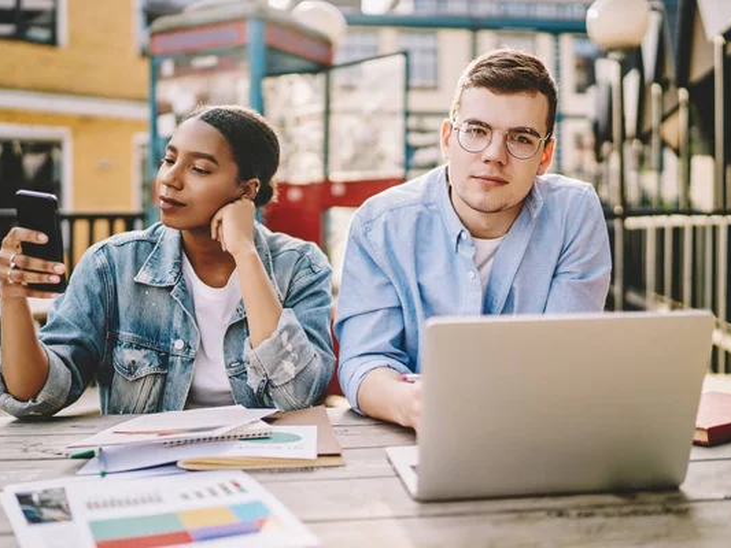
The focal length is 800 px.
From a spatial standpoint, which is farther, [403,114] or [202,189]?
[403,114]

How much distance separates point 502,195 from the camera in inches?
66.3

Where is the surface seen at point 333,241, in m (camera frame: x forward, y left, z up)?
(6.04, 0.24, 0.24)

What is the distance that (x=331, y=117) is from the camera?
5789 millimetres

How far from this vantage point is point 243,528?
96 centimetres

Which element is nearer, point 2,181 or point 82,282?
point 82,282

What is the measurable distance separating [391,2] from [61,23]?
227 inches

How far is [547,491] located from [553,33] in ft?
20.6

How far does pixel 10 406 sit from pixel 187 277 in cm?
48

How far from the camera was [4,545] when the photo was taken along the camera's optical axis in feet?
3.07

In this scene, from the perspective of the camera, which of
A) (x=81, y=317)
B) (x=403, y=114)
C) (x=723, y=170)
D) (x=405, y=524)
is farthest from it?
(x=403, y=114)

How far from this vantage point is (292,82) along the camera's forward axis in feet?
18.3

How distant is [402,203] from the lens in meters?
1.83

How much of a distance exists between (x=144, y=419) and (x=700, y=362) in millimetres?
910

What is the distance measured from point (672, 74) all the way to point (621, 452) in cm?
683

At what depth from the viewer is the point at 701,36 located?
6486 millimetres

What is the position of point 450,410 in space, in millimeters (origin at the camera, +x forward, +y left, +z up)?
(974, -103, -166)

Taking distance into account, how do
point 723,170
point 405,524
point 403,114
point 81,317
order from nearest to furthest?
point 405,524
point 81,317
point 723,170
point 403,114

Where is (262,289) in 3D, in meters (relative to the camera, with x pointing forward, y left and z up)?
(1.71, 0.22, -0.03)

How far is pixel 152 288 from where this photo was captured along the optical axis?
5.83 feet

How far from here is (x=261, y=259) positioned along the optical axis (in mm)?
1869

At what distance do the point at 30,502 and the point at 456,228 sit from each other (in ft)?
3.43

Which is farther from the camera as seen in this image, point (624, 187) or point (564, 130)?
point (564, 130)
